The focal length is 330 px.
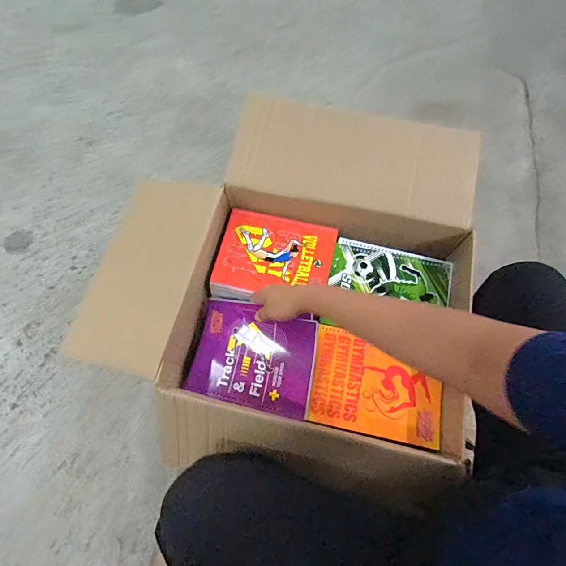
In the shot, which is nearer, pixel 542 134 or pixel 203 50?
pixel 542 134

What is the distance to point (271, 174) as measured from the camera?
57.1cm

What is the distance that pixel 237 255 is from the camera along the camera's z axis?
1.936 ft

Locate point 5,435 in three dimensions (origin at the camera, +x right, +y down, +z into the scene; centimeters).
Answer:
(-68.3, 37.6, 81.6)

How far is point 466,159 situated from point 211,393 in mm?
556

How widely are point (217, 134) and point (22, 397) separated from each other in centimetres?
94.4

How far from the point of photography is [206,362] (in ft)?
1.814

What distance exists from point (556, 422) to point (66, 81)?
1.669 m

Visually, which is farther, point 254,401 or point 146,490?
point 146,490

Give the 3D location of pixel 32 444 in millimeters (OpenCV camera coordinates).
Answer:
(-607, 392, 807)

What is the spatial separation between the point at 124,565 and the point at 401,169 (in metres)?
0.970

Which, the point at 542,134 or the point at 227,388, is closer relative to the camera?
the point at 227,388

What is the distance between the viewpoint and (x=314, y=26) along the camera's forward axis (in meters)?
1.414

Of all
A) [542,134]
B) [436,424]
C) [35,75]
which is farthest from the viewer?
[35,75]

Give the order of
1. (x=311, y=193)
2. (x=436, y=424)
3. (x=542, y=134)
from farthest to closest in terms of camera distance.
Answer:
(x=542, y=134), (x=311, y=193), (x=436, y=424)

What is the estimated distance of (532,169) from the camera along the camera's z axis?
1.103m

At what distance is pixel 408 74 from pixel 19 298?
148.1 centimetres

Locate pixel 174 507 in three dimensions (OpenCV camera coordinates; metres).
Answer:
(-0.133, 0.275, 0.407)

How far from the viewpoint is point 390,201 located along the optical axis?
549 mm

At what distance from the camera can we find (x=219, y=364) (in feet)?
1.773

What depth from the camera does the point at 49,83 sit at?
48.73 inches

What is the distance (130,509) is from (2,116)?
134.1 cm

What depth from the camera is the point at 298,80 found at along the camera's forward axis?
120.7cm
